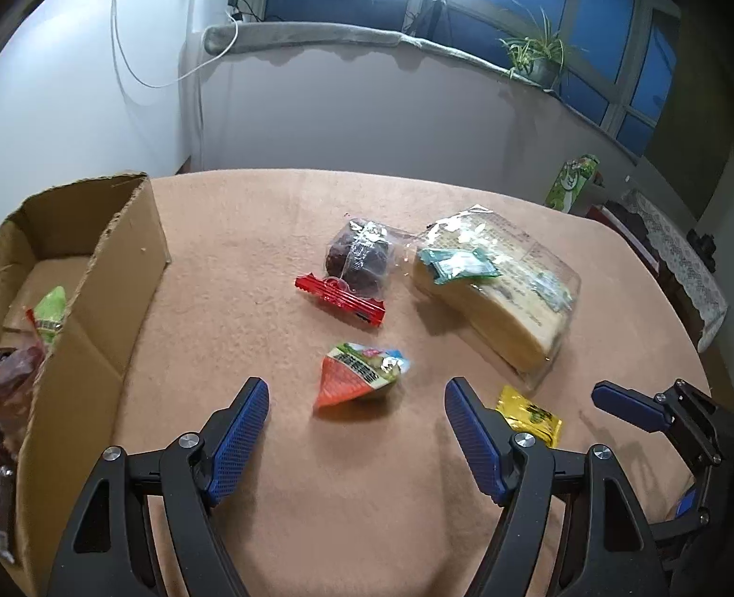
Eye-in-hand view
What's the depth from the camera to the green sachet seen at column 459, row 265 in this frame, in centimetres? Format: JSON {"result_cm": 16}
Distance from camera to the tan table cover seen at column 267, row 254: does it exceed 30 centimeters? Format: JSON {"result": false}
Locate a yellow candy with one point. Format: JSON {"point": [533, 413]}
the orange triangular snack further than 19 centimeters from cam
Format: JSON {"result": false}
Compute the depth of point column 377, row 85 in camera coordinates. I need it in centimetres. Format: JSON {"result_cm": 53}
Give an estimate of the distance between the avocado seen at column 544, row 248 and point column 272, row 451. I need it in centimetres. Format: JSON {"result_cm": null}
